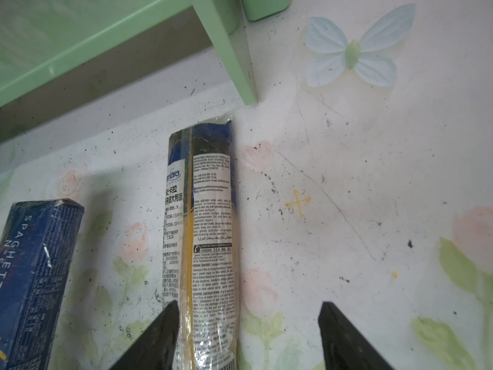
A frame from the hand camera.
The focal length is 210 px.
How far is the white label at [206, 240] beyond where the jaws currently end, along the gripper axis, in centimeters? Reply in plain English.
In the gripper's forward direction, the gap from the tips to the white label at [206, 240] measures 8.6 centimeters.
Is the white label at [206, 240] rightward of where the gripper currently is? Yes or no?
no
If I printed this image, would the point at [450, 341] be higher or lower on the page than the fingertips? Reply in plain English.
The point at [450, 341] is lower in the image.
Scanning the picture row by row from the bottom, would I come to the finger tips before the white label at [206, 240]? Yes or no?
Yes.
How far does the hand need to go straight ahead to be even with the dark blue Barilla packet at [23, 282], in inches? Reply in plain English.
The forward offset of the dark blue Barilla packet at [23, 282] from the gripper's fingertips along the approach axis is 2.8 inches.
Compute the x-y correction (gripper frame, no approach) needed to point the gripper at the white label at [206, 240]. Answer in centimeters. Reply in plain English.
To center the white label at [206, 240] on the tool axis, the gripper moves 4.1 centimeters left and 3.0 centimeters down.
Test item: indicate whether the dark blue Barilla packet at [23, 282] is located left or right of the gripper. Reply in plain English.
To center on the dark blue Barilla packet at [23, 282], the arm must translate left.
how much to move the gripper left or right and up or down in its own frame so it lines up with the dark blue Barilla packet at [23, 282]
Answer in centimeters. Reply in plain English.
The in-plane displacement from the gripper axis to the dark blue Barilla packet at [23, 282] amounts to 21.0 centimeters left and 6.4 centimeters down.
